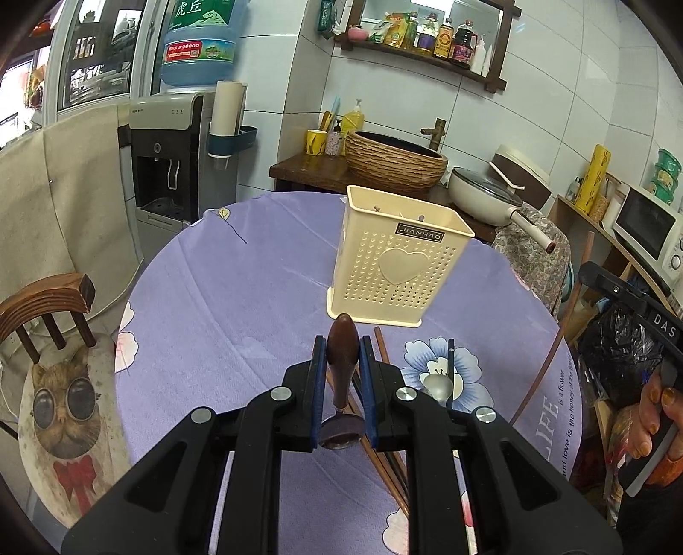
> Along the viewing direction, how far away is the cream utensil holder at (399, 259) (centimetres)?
27.9 cm
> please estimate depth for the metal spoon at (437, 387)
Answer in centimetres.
27.7 cm
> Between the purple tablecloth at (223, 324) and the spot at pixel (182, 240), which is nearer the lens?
the purple tablecloth at (223, 324)
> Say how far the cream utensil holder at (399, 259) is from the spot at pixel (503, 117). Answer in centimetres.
116.2 cm
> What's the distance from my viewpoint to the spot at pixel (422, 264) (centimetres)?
28.3 cm
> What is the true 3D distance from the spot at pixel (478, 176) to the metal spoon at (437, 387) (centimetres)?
82.5 cm
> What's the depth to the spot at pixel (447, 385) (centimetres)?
28.0 cm
